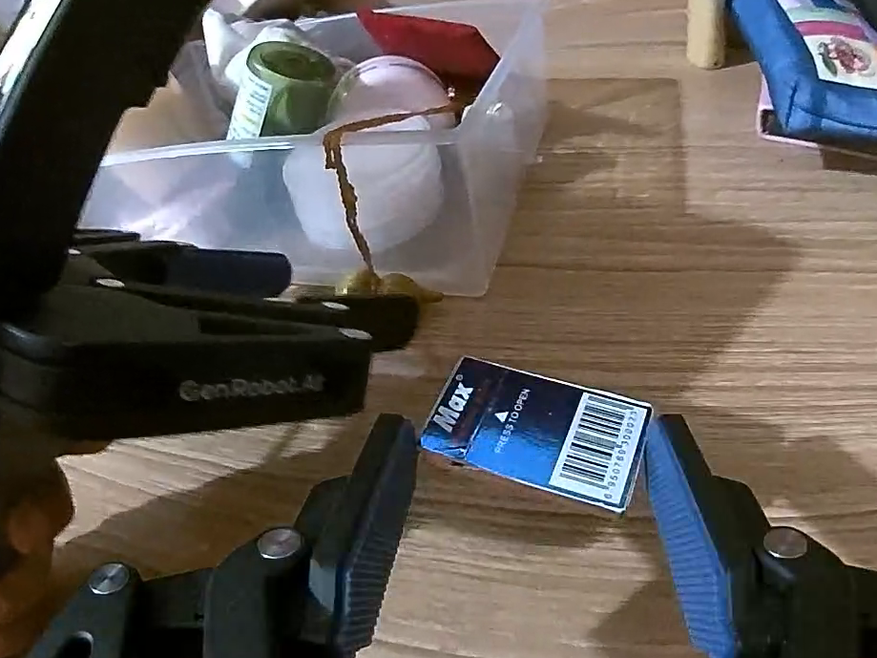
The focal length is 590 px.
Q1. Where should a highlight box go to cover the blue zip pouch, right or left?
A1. right

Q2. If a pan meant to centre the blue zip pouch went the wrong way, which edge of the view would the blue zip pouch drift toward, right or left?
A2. right

